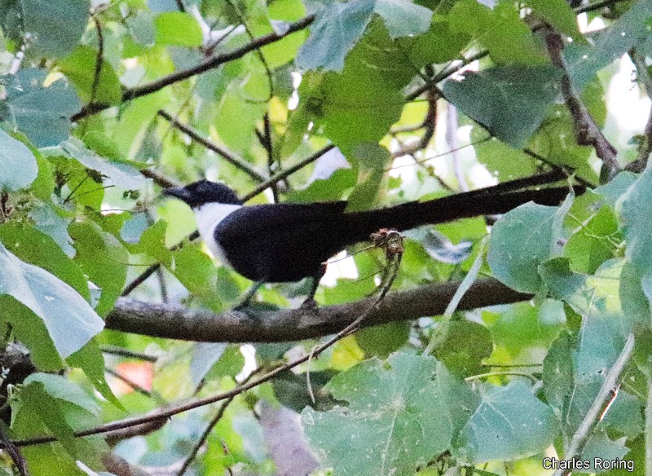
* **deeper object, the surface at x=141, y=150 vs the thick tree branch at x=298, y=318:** the surface at x=141, y=150
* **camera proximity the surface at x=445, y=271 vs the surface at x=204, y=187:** the surface at x=445, y=271
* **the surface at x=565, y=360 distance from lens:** 0.696 meters
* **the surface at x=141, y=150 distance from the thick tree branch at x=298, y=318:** 0.261 meters
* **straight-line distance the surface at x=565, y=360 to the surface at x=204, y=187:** 0.668 meters
